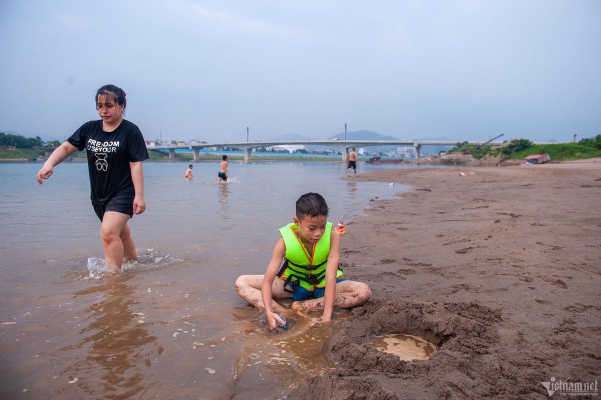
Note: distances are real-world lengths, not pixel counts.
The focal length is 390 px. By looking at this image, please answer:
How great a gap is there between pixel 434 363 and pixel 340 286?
1.35 m

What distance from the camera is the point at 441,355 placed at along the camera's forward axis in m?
2.42

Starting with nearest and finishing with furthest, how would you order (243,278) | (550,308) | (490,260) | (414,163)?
1. (550,308)
2. (243,278)
3. (490,260)
4. (414,163)

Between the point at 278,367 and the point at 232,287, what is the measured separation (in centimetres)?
174

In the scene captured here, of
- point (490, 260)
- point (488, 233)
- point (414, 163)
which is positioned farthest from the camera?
point (414, 163)

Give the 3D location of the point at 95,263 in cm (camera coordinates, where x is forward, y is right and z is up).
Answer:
(466, -245, -76)

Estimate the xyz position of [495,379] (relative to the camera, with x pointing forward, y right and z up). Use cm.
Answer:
(210, 105, -97)

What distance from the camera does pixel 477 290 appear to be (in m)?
3.54

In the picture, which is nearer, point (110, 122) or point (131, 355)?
point (131, 355)

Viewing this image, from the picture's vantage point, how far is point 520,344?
2.46m

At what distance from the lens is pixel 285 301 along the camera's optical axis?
12.3 feet

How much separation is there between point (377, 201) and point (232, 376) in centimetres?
961

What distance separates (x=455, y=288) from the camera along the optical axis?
3.67m

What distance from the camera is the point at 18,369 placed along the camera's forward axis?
2367 mm

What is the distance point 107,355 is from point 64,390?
1.25ft

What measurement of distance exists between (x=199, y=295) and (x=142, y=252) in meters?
2.24

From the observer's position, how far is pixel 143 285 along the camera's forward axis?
13.3 feet

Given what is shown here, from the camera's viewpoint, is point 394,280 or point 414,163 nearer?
point 394,280

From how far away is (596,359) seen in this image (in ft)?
7.15

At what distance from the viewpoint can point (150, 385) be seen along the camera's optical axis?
2.21 meters

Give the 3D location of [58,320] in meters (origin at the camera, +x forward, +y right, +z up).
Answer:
(3.11, -1.94, -0.97)

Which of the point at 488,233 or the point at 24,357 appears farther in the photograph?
the point at 488,233

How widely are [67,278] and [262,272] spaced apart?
7.04ft
